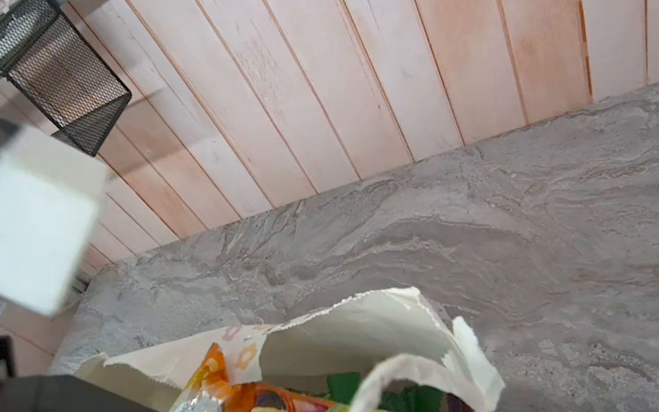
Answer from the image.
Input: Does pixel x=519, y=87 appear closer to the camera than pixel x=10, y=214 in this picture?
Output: no
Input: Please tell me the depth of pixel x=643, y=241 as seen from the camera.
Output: roughly 41.1 cm
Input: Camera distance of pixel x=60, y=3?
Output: roughly 49.5 cm
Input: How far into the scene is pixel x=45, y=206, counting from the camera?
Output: roughly 8.5 cm
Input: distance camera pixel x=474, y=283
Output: roughly 46.3 cm
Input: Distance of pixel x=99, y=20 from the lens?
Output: roughly 55.8 cm
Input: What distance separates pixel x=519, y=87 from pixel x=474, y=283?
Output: roughly 21.8 cm
